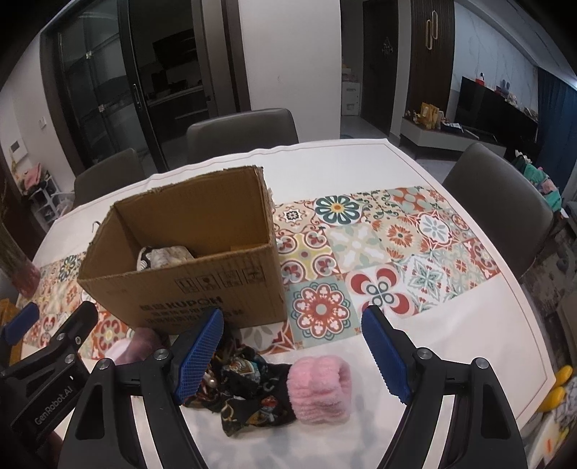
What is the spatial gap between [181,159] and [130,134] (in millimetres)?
1086

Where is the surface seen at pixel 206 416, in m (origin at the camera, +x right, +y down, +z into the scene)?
(-0.107, 0.211, 0.207)

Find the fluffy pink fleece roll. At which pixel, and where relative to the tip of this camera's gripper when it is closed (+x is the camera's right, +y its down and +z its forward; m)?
[319, 387], offset (0.024, 0.090, 0.045)

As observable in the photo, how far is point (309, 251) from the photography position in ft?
1.221

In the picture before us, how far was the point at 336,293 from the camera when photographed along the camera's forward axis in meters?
0.316

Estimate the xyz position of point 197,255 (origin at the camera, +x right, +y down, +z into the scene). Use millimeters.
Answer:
(-164, 12, 365)

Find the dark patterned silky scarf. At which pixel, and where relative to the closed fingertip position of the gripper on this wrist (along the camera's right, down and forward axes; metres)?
[252, 389], offset (-0.043, 0.112, 0.070)

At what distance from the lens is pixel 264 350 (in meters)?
0.269

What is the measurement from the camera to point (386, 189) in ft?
1.571

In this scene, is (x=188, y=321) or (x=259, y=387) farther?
(x=188, y=321)

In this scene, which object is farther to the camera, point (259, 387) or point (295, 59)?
point (295, 59)

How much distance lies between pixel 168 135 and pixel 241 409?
376.8 cm

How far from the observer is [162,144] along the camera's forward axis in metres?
2.877

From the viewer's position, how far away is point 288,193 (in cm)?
48.3

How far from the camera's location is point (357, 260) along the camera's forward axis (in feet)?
1.160

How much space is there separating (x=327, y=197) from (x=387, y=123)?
111.51 inches

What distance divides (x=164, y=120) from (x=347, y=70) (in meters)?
3.015

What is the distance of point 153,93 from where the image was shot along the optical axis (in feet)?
7.997

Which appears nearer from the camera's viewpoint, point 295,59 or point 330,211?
point 330,211
